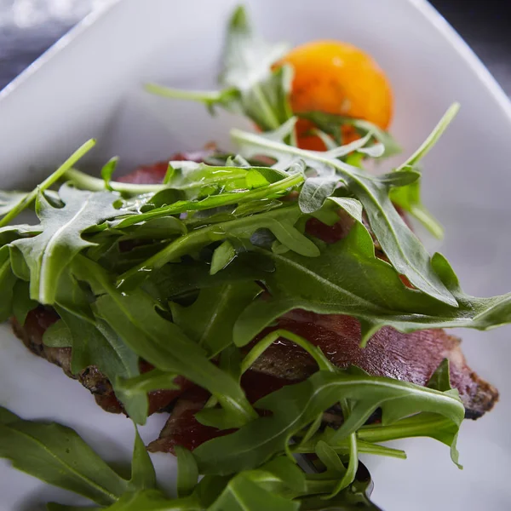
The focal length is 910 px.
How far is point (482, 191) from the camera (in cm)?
22.2
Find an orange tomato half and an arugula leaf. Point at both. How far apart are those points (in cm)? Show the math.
Orange tomato half: pixel (337, 87), depth ≈ 23.1 cm
Arugula leaf: pixel (316, 402), depth ≈ 16.1 cm
Offset across the image ≈ 7.0 cm
Depth offset = 23.1 − 16.1 = 7.0 cm
Distance = √(offset across the image² + depth offset²) = √(7.0² + 7.0²) = 9.9 cm
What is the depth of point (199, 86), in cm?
23.9
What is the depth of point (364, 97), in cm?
22.9
